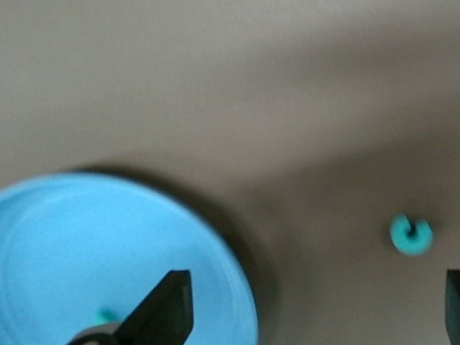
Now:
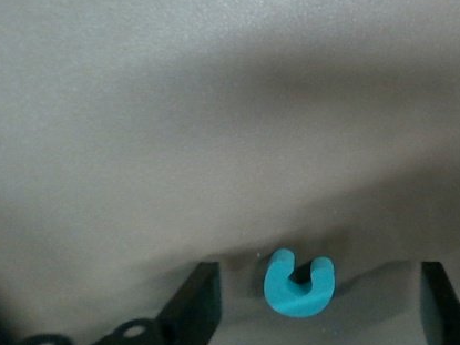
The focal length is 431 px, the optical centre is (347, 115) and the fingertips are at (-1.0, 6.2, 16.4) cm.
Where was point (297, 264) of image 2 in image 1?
[409, 224]
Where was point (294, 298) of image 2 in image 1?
[409, 243]
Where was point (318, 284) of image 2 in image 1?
[422, 236]
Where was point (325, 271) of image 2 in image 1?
[425, 228]
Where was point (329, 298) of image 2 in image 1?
[429, 244]
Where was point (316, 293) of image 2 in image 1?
[421, 241]
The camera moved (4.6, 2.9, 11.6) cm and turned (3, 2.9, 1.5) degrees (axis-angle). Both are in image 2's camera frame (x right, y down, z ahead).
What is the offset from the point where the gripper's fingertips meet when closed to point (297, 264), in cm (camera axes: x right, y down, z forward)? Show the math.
In image 1: (409, 224)
Lens distortion: small
Without the rotation = (409, 224) rotated by (-3, -2.9, -1.5) degrees = (391, 246)
Disparity in x = 391 - 297 = 94 px
Pixels from centre = 391 - 347 = 44 px
Depth = (focal length * move right - pixels from centre * move ahead) / disparity = (431 * 4.6 - 44 * 11.6) / 94 = (1982.6 - 510.4) / 94 = 1472.2 / 94 = 15.7 cm
Right of the camera = (x - centre x) * depth / focal length = (297 - 347) * 15.7 / 431 = -1.8 cm
Down from the camera = (y - centre y) * depth / focal length = (264 - 115) * 15.7 / 431 = 5.4 cm
From the fingertips = (right, down, depth) - fingertips = (-1.8, 5.4, 15.7) - (-1.0, 6.2, 16.4) = (-0.8, -0.8, -0.7) cm
Between the fingers? yes
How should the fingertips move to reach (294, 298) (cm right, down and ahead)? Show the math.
In image 1: (409, 243)
Lens distortion: small
Without the rotation = (409, 243) rotated by (-3, -2.9, -1.5) degrees = (391, 266)
Disparity in x = 391 - 294 = 97 px
Pixels from centre = 391 - 347 = 44 px
Depth = (focal length * move right - pixels from centre * move ahead) / disparity = (431 * 4.6 - 44 * 11.6) / 97 = (1982.6 - 510.4) / 97 = 1472.2 / 97 = 15.2 cm
Right of the camera = (x - centre x) * depth / focal length = (294 - 347) * 15.2 / 431 = -1.9 cm
Down from the camera = (y - centre y) * depth / focal length = (298 - 115) * 15.2 / 431 = 6.5 cm
From the fingertips = (right, down, depth) - fingertips = (-1.9, 6.5, 15.2) - (-1.0, 6.2, 16.4) = (-0.9, 0.3, -1.2) cm
Between the fingers? yes
